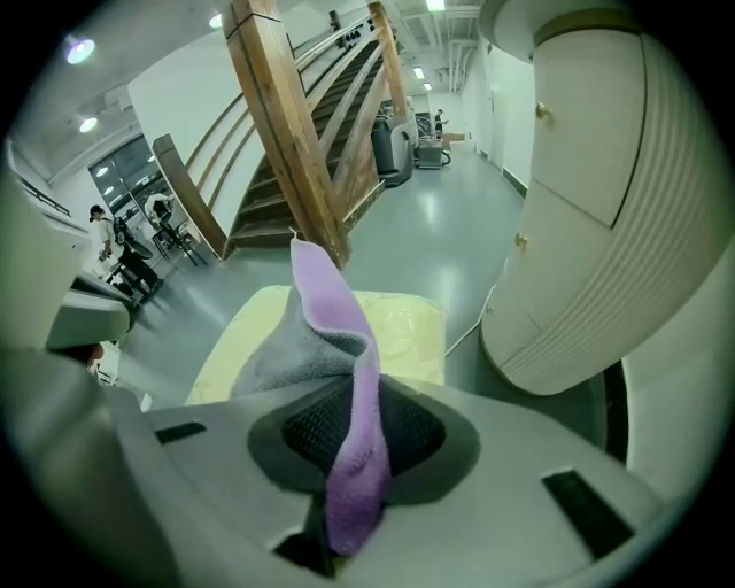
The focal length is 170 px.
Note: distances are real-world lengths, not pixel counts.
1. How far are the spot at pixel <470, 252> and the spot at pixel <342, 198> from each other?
The distance is about 83.8 centimetres.
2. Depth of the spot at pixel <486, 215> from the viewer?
The camera is 100.8 centimetres from the spot at pixel <486, 215>.
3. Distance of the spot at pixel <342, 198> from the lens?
105.0 centimetres, roughly.
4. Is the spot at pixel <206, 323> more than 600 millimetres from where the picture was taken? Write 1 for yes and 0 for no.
1
